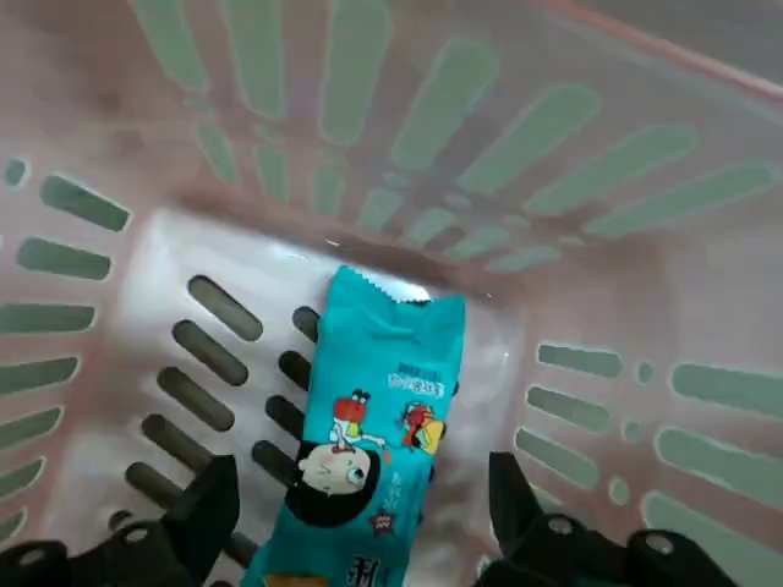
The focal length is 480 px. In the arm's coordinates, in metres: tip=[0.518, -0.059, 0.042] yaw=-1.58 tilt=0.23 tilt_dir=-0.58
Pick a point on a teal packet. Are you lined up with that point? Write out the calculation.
Teal packet: pixel (368, 428)
Where the gripper would land: (367, 461)
Offset right in the image: about 0.000 m
Offset up in the image: about 0.012 m
Image right, in the arm's axes = (cos(yaw), sin(yaw)) = (cos(-1.58), sin(-1.58)) = (-0.009, -1.000)
Image up, in the arm's axes = (-sin(yaw), cos(yaw)) = (1.000, -0.009)
Move = offset right * image right + offset up * image up = 0.000 * (-0.009, -1.000) + 0.012 * (1.000, -0.009) = (0.012, 0.000) m
Goal = tip + move = (0.518, -0.059) + (0.012, 0.000) = (0.530, -0.059) m
Length of the move = sqrt(0.012^2 + 0.000^2) = 0.012 m
Lined up (within 0.02 m)? 0.012 < 0.02, so yes
